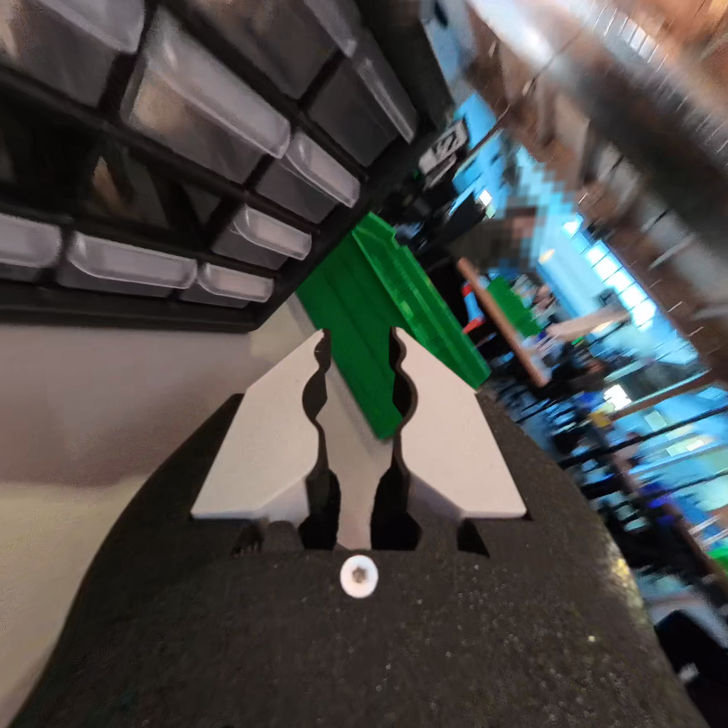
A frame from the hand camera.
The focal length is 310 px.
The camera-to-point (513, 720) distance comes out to 37 mm.
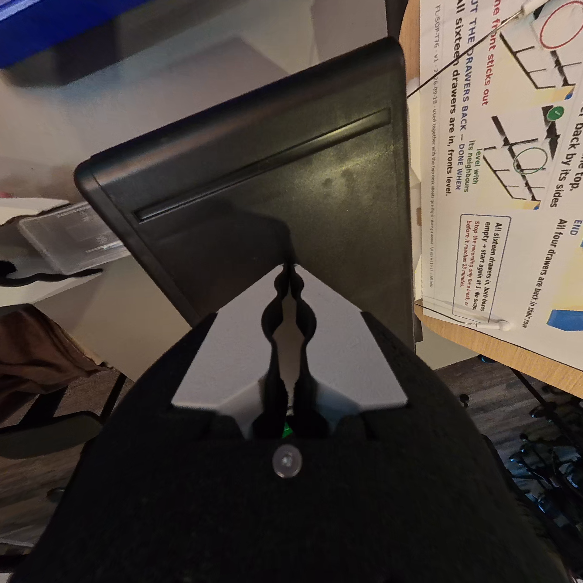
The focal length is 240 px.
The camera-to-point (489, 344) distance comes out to 273 mm.
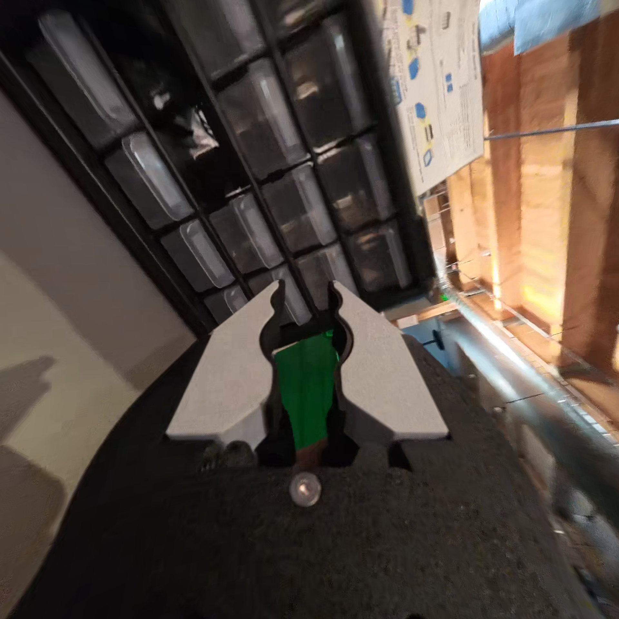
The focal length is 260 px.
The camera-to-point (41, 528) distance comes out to 105 mm.
